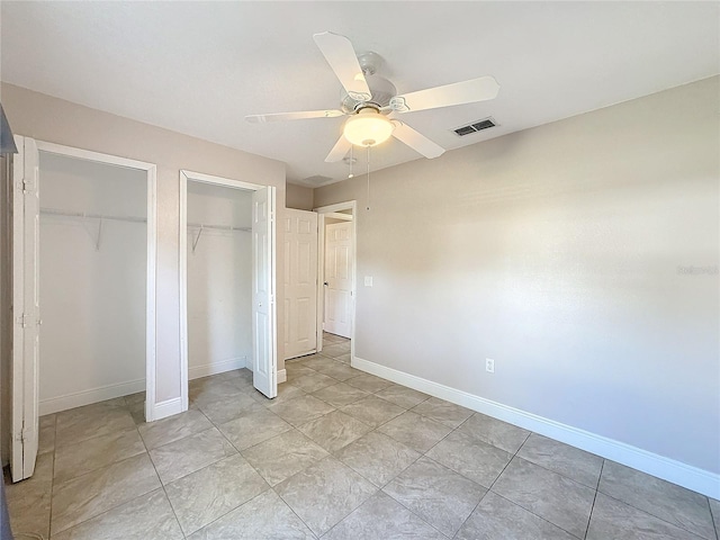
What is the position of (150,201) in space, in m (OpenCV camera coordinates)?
(-1.82, -0.59, 2.59)

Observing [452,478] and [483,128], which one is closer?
[452,478]

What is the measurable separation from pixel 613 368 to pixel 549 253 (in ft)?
3.09

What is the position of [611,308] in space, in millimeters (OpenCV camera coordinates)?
(1838, 284, 2188)

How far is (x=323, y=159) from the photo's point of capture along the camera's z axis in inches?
132

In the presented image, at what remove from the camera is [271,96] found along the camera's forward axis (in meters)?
2.08

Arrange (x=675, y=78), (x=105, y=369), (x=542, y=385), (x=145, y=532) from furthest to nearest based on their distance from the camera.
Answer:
(x=105, y=369) > (x=542, y=385) > (x=675, y=78) > (x=145, y=532)

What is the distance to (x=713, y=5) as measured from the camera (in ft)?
4.41

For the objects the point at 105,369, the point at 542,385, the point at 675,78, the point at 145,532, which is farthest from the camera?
the point at 105,369

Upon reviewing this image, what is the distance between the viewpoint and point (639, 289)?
6.83 ft

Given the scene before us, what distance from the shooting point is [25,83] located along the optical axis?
6.47 ft

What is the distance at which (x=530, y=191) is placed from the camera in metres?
2.55

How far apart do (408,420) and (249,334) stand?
239 centimetres

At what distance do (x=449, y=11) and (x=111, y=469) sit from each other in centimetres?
334

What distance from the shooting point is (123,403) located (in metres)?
2.96

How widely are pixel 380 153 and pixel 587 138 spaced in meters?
1.79

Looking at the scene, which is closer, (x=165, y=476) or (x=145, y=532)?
(x=145, y=532)

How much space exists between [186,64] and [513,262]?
280 cm

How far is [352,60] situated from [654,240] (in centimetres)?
227

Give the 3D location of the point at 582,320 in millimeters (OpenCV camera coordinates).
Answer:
(1716, 387, 2311)

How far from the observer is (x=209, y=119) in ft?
8.03

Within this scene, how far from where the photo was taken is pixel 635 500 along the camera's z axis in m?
1.81

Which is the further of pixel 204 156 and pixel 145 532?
pixel 204 156
